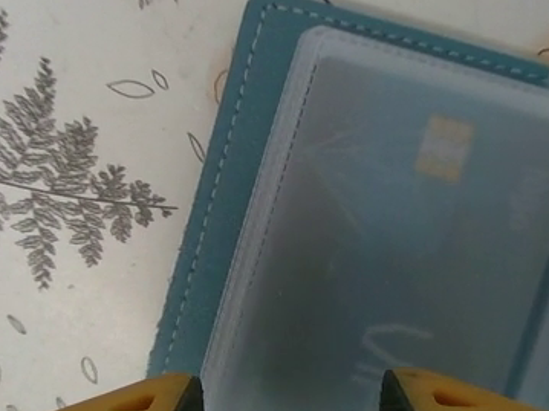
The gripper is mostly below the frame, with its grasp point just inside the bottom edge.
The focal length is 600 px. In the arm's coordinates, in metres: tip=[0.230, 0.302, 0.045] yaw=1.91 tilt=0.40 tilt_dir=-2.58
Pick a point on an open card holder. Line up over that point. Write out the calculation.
Open card holder: pixel (208, 217)
Where the gripper would land: (303, 351)
Error right in the image ≈ -0.019 m
Error up in the image ≈ 0.025 m
Image right, in the arm's axes = (cos(yaw), sin(yaw)) = (cos(1.91), sin(1.91)) = (-0.333, 0.943)
Image up, in the arm's axes = (-sin(yaw), cos(yaw)) = (-0.943, -0.333)
Move = error right * image right + error up * image up = -0.019 * (-0.333, 0.943) + 0.025 * (-0.943, -0.333) = (-0.017, -0.026) m
Target = tip + move = (0.230, 0.302) + (-0.017, -0.026) = (0.213, 0.276) m
Distance to move = sqrt((-0.017)^2 + (-0.026)^2) = 0.031 m
Already lined up (within 0.02 m)? 0.031 >= 0.02, so no
